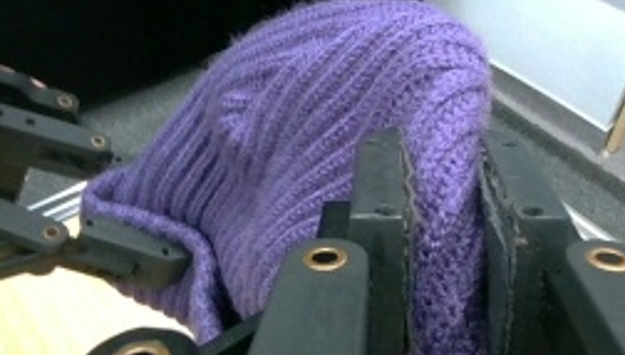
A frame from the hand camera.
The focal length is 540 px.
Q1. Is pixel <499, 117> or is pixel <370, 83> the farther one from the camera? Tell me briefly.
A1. Given pixel <499, 117> and pixel <370, 83>, the farther one from the lens is pixel <499, 117>.

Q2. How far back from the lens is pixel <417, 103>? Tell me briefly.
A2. Relative to the camera, pixel <417, 103> sits at a depth of 0.11 m.

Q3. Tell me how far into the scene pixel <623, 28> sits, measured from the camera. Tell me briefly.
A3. Pixel <623, 28> has a depth from the camera of 1.21 m.

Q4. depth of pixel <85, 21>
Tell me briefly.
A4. The distance from the camera to pixel <85, 21> is 1.42 m.

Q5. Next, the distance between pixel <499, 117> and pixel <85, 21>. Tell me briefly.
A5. Pixel <85, 21> lies at a distance from pixel <499, 117> of about 1.15 m.

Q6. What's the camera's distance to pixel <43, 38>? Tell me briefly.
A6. From where the picture was taken, pixel <43, 38> is about 1.39 m away.

